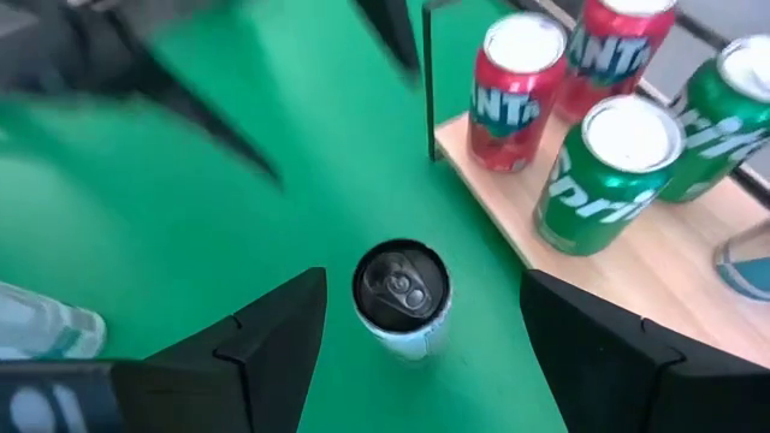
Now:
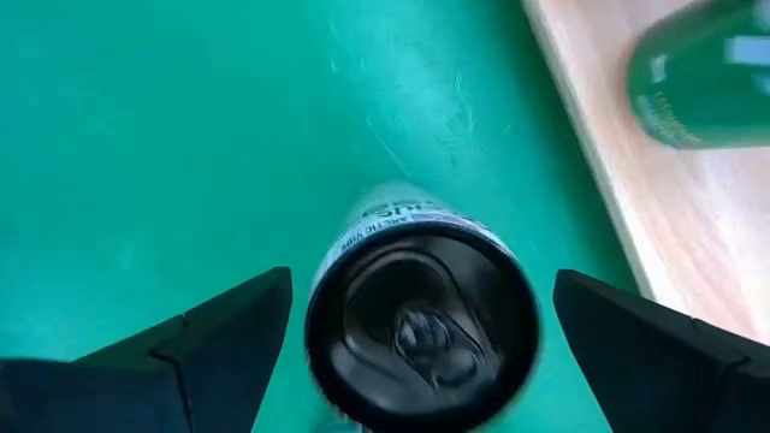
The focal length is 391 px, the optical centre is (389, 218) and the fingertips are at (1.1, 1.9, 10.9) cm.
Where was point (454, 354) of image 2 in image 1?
[414, 292]
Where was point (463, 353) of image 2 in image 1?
[418, 292]
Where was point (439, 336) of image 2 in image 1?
[410, 287]
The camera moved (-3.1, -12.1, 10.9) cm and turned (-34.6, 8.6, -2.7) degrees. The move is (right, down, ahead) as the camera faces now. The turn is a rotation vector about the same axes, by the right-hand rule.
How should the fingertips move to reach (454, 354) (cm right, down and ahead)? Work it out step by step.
Match in image 1: (414, 292)
Lens distortion: small
With the camera's turn undone = (414, 292) rotated by (34.6, -8.6, 2.7) degrees = (355, 44)
Shift in y = 44 - 354 = -310 px
Pixels from centre = 44 - 218 = -174 px
Depth = (focal length × move down - pixels from centre × move ahead) / shift = (391 × (-12.1) - (-174) × 10.9) / (-310) = (-4731.1 - (-1896.6)) / (-310) = -2834.5 / (-310) = 9.1 cm
Right of the camera = (x - centre x) × depth / focal length = (454 - 389) × 9.1 / 391 = 1.5 cm
Down from the camera = (y - centre y) × depth / focal length = (354 - 218) × 9.1 / 391 = 3.2 cm
Offset = (right, down, depth) - fingertips = (1.5, 3.2, 9.1) - (1.1, 1.9, 10.9) = (0.4, 1.3, -1.8) cm
If I closed now, would that point be between the fingertips? yes
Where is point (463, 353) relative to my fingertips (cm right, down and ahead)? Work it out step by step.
Match in image 1: (418, 292)
Lens distortion: small
With the camera's turn undone = (418, 292) rotated by (34.6, -8.6, 2.7) degrees = (360, 44)
Shift in y = 44 - 353 = -309 px
Pixels from centre = 44 - 218 = -174 px
Depth = (focal length × move down - pixels from centre × move ahead) / shift = (391 × (-12.1) - (-174) × 10.9) / (-309) = (-4731.1 - (-1896.6)) / (-309) = -2834.5 / (-309) = 9.2 cm
Right of the camera = (x - centre x) × depth / focal length = (463 - 389) × 9.2 / 391 = 1.7 cm
Down from the camera = (y - centre y) × depth / focal length = (353 - 218) × 9.2 / 391 = 3.2 cm
Offset = (right, down, depth) - fingertips = (1.7, 3.2, 9.2) - (1.1, 1.9, 10.9) = (0.6, 1.3, -1.7) cm
If I closed now, would that point be between the fingertips? yes
